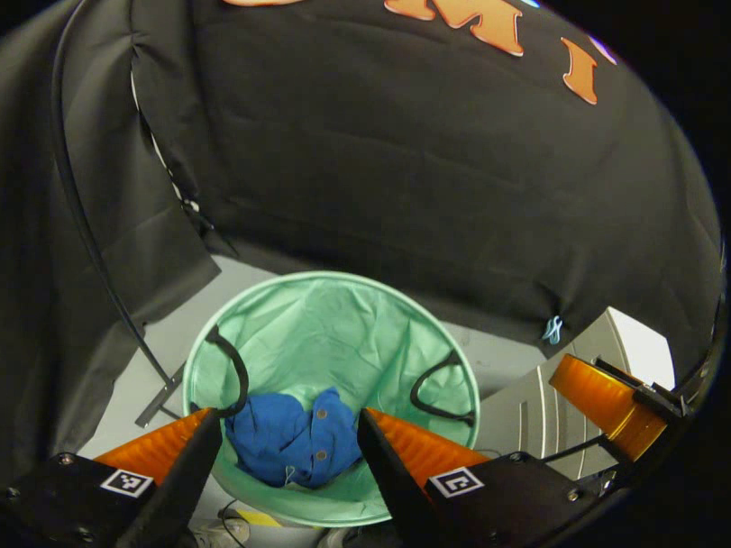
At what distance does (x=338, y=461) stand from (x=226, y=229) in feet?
3.153

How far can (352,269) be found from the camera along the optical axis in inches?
43.49

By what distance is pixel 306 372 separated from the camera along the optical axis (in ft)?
2.114

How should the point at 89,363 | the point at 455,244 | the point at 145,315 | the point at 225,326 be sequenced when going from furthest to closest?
1. the point at 455,244
2. the point at 145,315
3. the point at 89,363
4. the point at 225,326

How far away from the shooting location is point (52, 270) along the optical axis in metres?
0.396

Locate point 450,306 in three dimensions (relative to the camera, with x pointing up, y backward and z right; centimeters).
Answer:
(-15.6, -121.7, 37.5)

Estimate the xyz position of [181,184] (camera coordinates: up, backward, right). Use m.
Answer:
(0.384, -0.837, -0.639)

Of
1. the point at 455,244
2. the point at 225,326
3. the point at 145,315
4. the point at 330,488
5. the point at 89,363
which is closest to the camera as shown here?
the point at 225,326

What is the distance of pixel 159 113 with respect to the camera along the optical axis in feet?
1.955

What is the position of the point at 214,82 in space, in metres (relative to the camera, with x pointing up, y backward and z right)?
(0.636, -0.563, -0.374)

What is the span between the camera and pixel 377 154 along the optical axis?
76.0cm

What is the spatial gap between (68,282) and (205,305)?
47.1 cm

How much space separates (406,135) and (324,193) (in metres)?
0.330

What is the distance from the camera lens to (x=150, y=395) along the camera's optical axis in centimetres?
53.7

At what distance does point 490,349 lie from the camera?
1.169 m

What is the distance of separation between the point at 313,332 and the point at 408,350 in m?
0.187

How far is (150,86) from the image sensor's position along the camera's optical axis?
0.505 meters

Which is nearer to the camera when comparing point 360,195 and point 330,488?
point 330,488

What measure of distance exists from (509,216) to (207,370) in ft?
3.173

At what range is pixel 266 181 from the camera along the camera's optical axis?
2.768ft

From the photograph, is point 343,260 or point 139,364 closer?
point 139,364

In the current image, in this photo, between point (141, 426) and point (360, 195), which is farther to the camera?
point (360, 195)

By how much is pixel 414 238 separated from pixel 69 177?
0.944 metres
